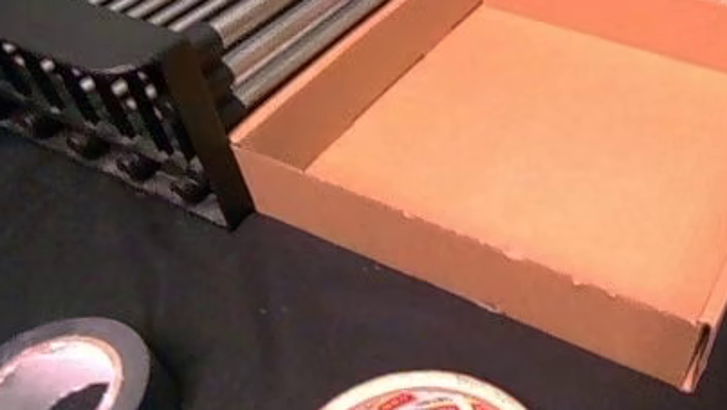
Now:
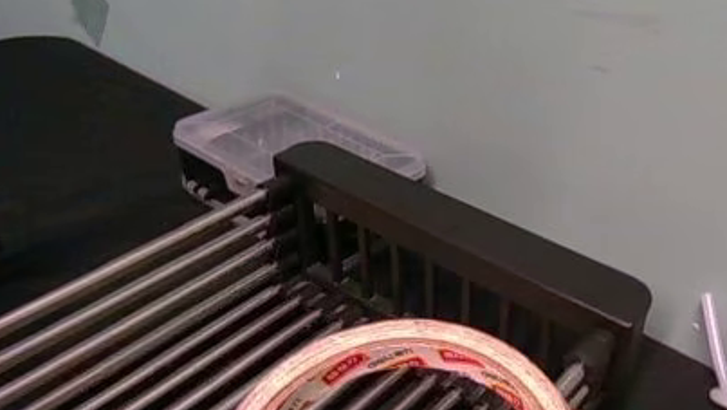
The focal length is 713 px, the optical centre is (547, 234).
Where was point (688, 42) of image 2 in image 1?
out of view
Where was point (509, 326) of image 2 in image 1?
out of view
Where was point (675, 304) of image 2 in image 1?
out of view
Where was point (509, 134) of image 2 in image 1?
out of view
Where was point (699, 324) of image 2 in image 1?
out of view
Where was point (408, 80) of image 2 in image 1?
out of view
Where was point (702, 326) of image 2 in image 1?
out of view
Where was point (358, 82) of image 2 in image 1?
out of view
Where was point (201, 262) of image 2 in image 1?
out of view
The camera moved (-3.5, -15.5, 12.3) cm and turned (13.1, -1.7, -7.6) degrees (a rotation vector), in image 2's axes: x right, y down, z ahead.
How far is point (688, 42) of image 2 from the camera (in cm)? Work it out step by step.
Match in image 1: out of view, so can't triangulate
Depth ≈ 33.0 cm
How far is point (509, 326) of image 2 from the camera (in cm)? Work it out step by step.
Match in image 1: out of view, so can't triangulate
Depth ≈ 33.0 cm
